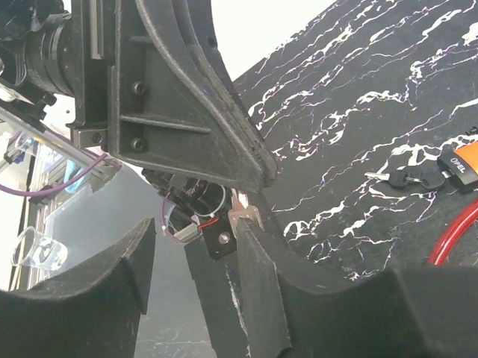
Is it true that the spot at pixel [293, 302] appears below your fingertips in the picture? Yes.
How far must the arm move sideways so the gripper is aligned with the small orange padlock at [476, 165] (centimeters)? Right 29.1 centimeters.
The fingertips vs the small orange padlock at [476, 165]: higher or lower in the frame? Lower.
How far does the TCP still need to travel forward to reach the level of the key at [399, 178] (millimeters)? 169 millimeters.
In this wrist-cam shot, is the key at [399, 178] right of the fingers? Yes.
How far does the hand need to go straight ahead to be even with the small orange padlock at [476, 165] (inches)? 5.6 inches.
